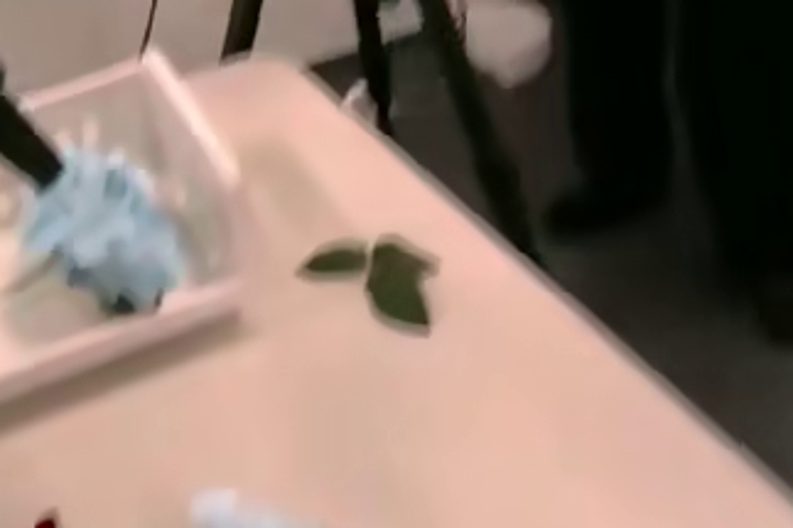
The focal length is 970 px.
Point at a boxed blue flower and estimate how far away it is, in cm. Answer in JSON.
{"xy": [101, 229], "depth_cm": 73.2}
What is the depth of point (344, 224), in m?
0.822
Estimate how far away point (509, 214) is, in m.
1.283
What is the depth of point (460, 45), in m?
1.231
